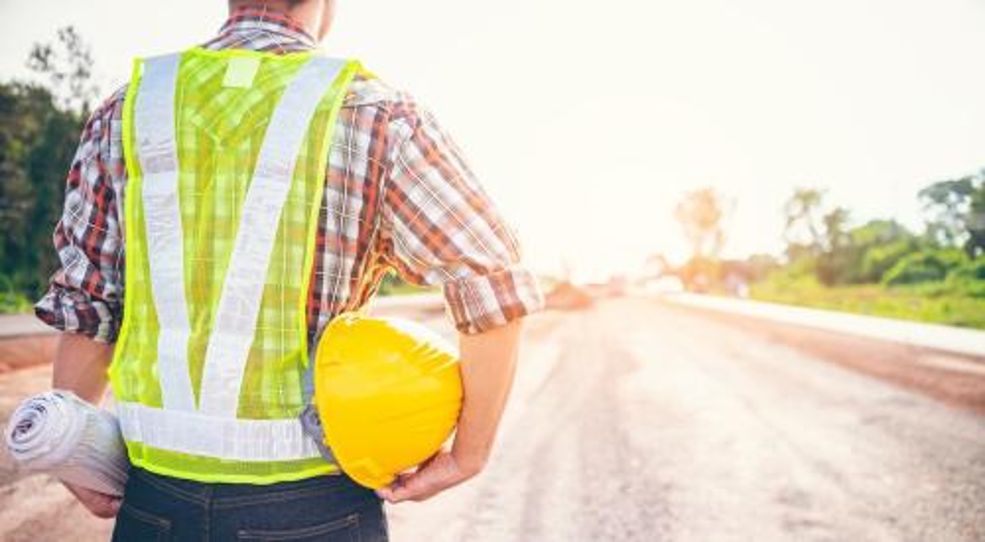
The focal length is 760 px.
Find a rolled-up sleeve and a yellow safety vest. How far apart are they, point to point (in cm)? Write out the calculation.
Rolled-up sleeve: at (89, 239), depth ≈ 113.9 cm
Yellow safety vest: at (223, 261), depth ≈ 100.2 cm
Gap in the image plane ≈ 25.1 cm
Depth gap = 113.9 - 100.2 = 13.7 cm
Distance = √(gap in the image plane² + depth gap²) = √(25.1² + 13.7²) = 28.6 cm
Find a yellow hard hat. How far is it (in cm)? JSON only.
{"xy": [385, 395], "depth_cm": 106.7}
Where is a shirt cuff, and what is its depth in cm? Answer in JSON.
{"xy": [493, 298], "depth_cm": 102.4}
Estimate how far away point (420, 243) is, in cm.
105.6
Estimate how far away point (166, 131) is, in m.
1.030
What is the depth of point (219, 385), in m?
1.000
